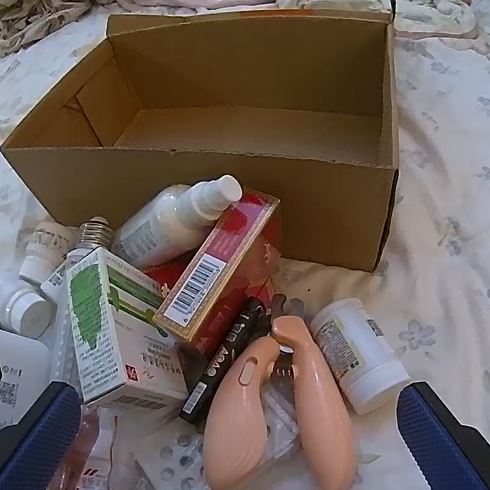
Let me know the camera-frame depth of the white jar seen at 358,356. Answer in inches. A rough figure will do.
Approximately 7 inches

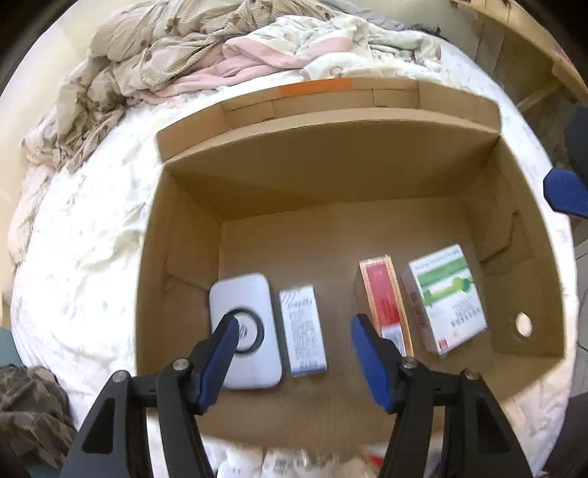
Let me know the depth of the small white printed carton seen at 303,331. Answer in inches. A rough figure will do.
Approximately 7 inches

